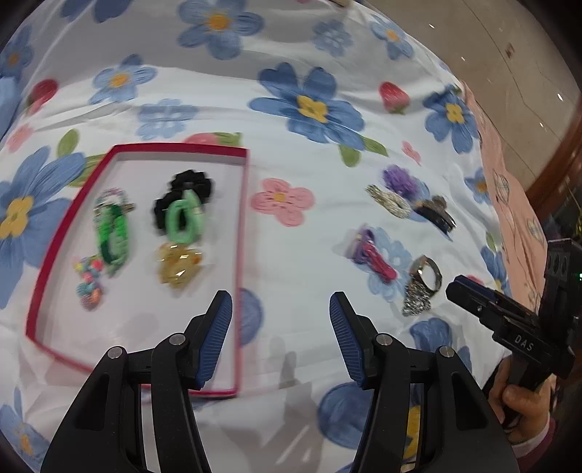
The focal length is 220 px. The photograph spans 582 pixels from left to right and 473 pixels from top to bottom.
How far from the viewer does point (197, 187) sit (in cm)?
23.9

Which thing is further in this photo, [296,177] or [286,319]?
[296,177]

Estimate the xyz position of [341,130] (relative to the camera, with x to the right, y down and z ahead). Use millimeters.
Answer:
(131, -238, 434)

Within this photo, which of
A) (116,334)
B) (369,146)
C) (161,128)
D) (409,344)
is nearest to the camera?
(116,334)

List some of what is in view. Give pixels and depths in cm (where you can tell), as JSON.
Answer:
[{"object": "red-rimmed white tray", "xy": [239, 233], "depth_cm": 23.7}, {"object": "beaded charm", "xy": [89, 282], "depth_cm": 15.4}, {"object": "green ring", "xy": [184, 207]}, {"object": "pink cloth", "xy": [509, 189]}, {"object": "yellow clip", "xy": [178, 267], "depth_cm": 17.8}]

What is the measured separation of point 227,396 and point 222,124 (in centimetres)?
37.2

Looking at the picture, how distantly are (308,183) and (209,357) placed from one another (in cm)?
27.4

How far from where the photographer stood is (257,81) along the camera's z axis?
0.401 metres

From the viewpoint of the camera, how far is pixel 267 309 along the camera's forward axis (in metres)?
0.197

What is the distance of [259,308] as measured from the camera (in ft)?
0.641

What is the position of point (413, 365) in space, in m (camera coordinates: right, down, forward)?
(0.049, 0.047, 0.062)

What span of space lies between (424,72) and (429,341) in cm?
75.1

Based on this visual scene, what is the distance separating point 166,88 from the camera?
1.048 ft

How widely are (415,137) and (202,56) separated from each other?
0.610 m

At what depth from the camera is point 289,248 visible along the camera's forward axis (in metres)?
0.245

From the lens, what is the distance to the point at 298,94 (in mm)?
433

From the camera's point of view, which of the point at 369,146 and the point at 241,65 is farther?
the point at 369,146

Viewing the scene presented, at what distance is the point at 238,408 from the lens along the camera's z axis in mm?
118
